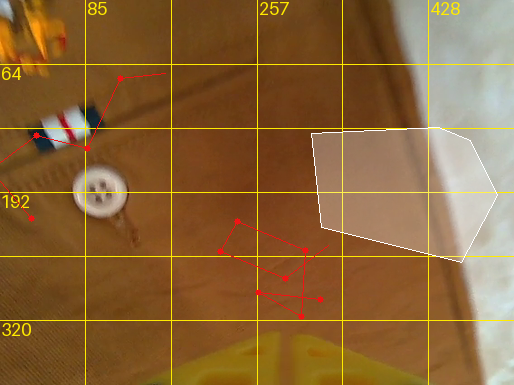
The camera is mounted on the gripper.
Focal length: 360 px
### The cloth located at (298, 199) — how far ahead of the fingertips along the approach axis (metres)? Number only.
0.084

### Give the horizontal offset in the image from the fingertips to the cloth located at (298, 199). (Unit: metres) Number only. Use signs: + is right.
0.006

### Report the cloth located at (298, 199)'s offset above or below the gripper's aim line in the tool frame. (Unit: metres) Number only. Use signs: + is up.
0.008

